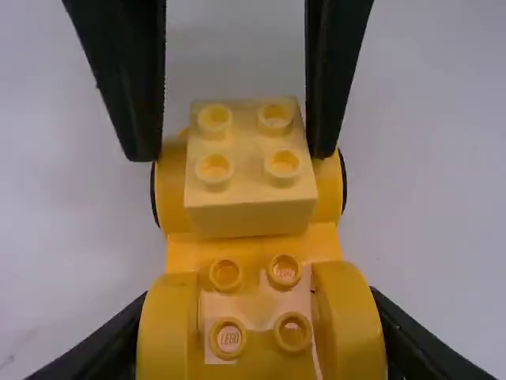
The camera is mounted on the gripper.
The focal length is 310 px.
Let's figure out how wide the four-stud brick is. In m, please.
0.032m
Give the depth of the four-stud brick relative to the camera. In m, please.
0.076m
What's the range from the camera to the chassis (m)?
0.091m
